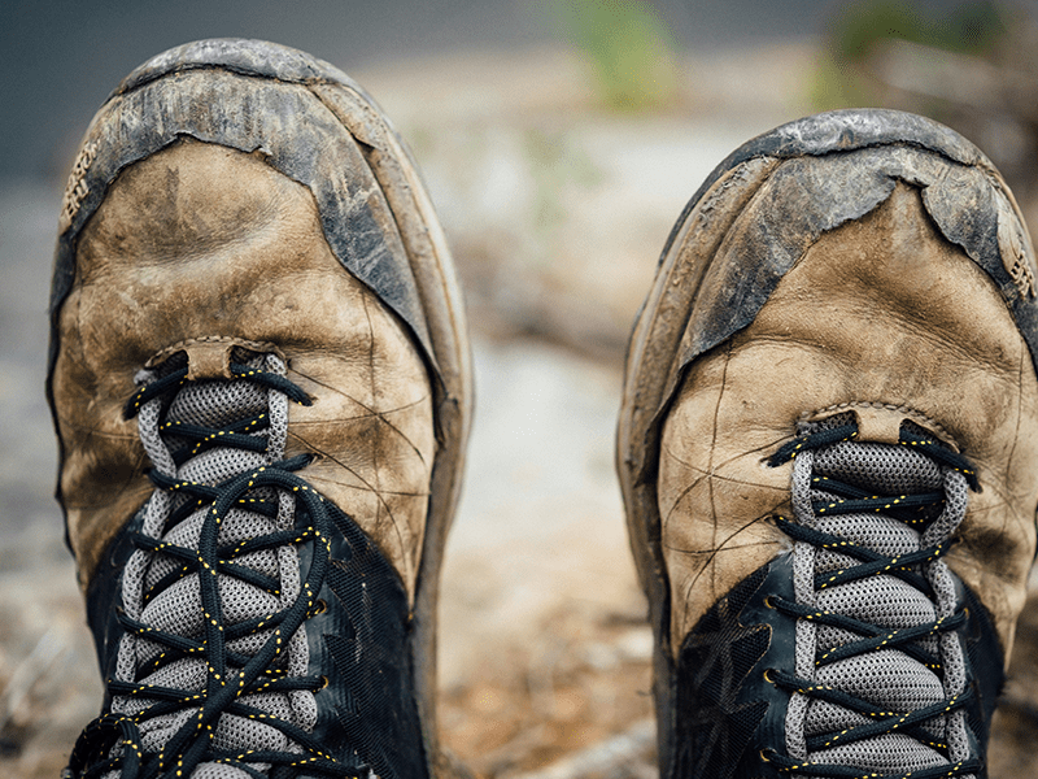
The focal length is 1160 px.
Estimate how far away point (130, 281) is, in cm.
29.8
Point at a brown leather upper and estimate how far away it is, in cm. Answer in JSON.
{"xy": [236, 288], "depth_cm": 29.6}
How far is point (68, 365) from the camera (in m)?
0.31
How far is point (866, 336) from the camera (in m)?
0.29
